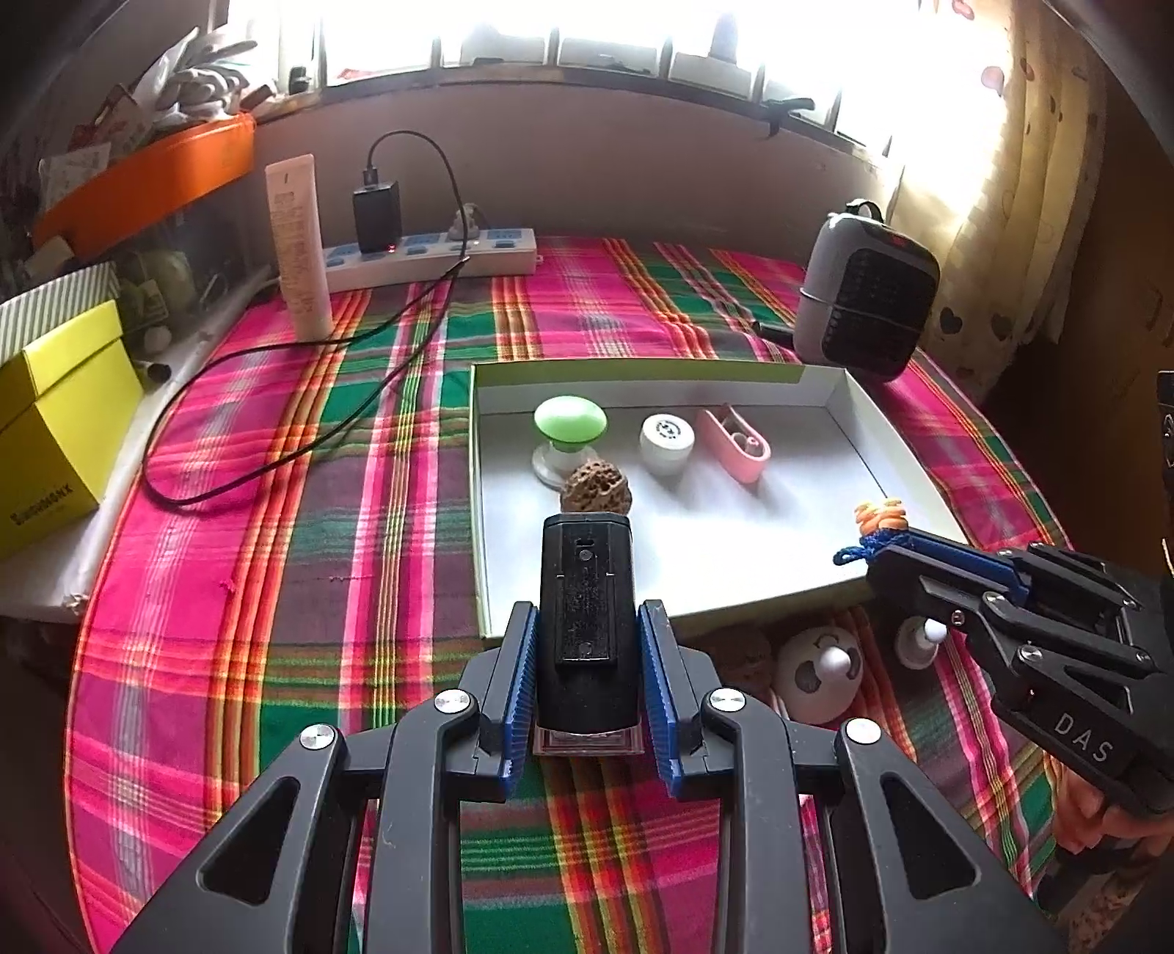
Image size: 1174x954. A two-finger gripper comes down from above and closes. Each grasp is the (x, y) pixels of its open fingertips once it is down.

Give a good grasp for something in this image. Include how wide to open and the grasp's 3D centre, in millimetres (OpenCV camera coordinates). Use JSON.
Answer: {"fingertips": [[618, 441], [705, 469]], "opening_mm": 48, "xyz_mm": [39, -22, 232]}

